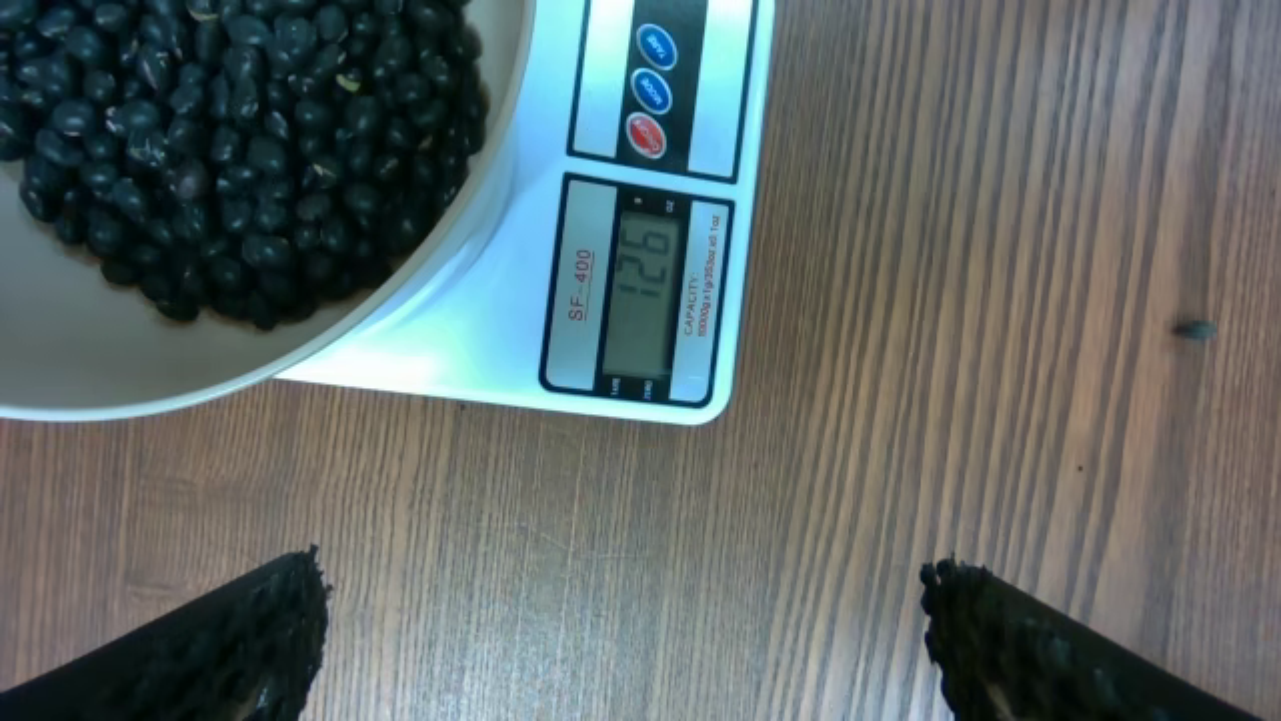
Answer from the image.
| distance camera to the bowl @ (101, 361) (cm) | 14.5 |
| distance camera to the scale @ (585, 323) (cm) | 20.2 |
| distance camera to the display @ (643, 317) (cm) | 20.5 |
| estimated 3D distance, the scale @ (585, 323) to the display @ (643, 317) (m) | 0.018 |
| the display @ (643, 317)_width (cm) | 2.0 |
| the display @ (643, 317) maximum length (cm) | 5.2 |
